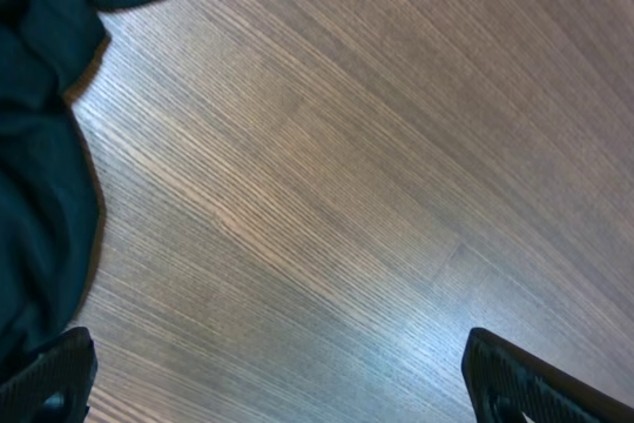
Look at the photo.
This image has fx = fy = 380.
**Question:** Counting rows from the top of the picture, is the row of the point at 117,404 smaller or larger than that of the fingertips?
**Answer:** The row number is larger for the point at 117,404.

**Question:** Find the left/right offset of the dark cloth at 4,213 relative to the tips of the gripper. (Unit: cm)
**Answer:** Should be 14.3 cm left.

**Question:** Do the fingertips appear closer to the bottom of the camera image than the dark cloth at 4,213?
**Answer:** Yes.

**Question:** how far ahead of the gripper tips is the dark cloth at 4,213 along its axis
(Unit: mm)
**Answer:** Around 104 mm forward.

